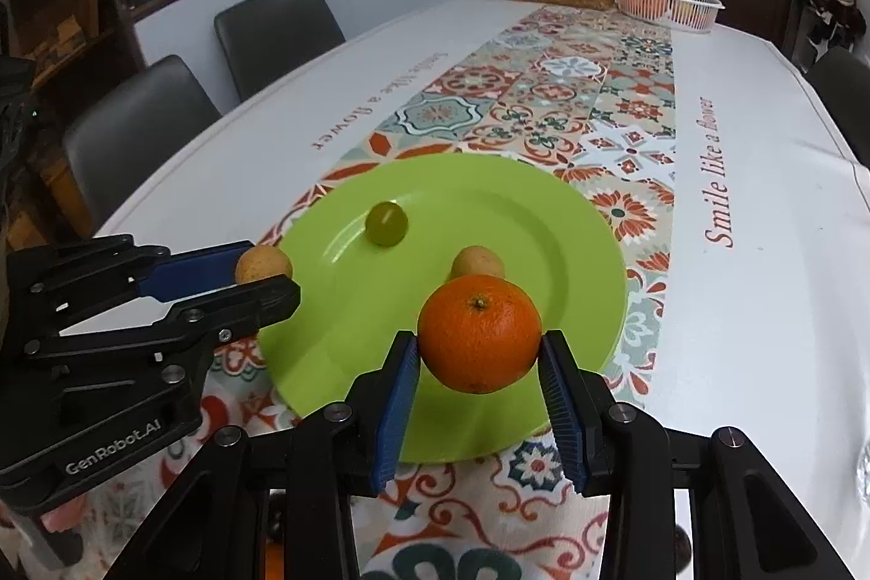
the plate camera depth: 0.252 m
the grape est. width: 0.029 m
